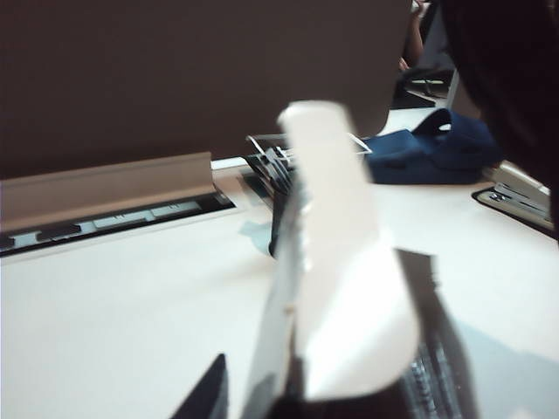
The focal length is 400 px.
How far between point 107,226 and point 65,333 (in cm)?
19.4

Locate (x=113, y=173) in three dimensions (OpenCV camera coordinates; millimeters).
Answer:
(-256, -55, 587)

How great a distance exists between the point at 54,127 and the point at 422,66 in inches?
45.71

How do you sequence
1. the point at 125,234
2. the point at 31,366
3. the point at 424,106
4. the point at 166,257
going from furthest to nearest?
the point at 424,106 > the point at 125,234 > the point at 166,257 > the point at 31,366

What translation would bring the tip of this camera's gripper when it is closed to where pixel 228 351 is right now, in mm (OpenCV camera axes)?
(-45, 93, 275)

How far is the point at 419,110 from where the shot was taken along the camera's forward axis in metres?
1.166

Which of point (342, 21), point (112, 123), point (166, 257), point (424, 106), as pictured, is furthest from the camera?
point (424, 106)

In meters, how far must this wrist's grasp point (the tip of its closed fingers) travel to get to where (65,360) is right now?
0.330

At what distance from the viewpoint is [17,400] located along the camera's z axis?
0.314 metres

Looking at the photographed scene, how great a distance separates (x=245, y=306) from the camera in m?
0.421

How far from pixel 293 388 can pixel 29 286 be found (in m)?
0.457

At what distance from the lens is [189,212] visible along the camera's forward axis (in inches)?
23.13

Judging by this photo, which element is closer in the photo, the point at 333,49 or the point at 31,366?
the point at 31,366

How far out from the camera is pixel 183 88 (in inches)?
24.19

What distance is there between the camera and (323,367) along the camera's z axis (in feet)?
0.232

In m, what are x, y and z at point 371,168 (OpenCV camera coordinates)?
(0.151, -0.076, 0.707)

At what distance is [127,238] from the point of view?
0.519 m

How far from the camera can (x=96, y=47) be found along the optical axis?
1.738 feet

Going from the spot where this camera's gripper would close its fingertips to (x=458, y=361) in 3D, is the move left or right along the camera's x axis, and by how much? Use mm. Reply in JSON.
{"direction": "right", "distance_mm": 171}

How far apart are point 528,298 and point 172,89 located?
556 mm

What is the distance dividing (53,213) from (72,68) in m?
0.201

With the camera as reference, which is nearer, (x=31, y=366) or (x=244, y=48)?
(x=31, y=366)

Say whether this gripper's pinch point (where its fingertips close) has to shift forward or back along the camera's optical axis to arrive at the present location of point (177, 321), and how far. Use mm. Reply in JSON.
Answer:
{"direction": "forward", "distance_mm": 304}

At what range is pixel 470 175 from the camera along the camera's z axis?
72.8cm

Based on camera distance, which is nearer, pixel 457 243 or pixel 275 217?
pixel 275 217

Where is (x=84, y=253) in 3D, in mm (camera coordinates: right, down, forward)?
(-248, 53, 487)

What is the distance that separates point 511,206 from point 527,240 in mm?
82
